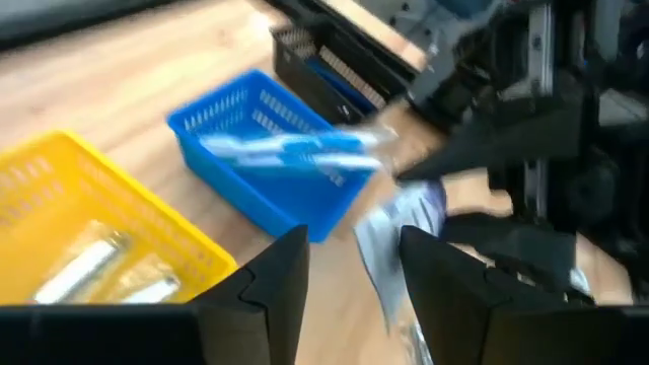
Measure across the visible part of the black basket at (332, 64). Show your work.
Actual size ≈ 15.9 cm
Edge pixels: (288, 26), (383, 106)
Size in the image = √((383 − 288)² + (106 − 26)²) = 124 px
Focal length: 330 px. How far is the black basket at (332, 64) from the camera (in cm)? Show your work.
Distance from the camera = focal length × actual size ÷ size in the image = 330 × 15.9 ÷ 124 = 42.3 cm
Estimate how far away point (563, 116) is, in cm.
14.0
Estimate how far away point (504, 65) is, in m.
0.184
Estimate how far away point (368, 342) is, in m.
0.275
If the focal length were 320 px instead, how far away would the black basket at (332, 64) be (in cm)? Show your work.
Distance from the camera = focal length × actual size ÷ size in the image = 320 × 15.9 ÷ 124 = 41.0 cm
